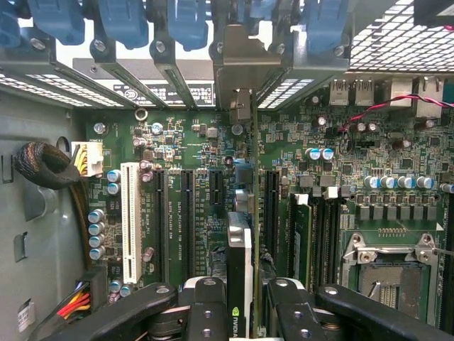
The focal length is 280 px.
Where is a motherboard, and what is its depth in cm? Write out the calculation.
Position in the image: (352, 202)
Endpoints: (89, 190), (447, 218)
Size in pixels = √((447 − 89)² + (218 − 190)²) = 359 px
Physical size ≈ 27.4 cm
Distance from the camera = focal length × physical size / size in pixels = 280 × 27.4 / 359 = 21.4 cm
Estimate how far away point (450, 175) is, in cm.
21.1
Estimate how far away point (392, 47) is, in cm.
13.2
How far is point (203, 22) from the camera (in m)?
0.09
